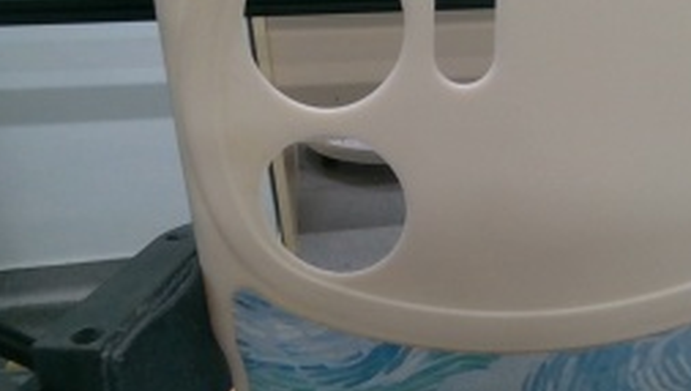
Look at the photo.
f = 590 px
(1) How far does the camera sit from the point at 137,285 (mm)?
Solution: Roughly 77 millimetres from the viewpoint.
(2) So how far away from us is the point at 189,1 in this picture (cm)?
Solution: 6.5 centimetres or so.
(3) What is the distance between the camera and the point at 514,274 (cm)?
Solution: It's about 6.9 centimetres away.
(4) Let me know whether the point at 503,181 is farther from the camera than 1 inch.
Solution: yes
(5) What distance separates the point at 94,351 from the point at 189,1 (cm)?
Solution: ~3.8 centimetres
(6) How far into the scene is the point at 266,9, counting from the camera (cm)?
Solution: 92.9 centimetres, roughly.
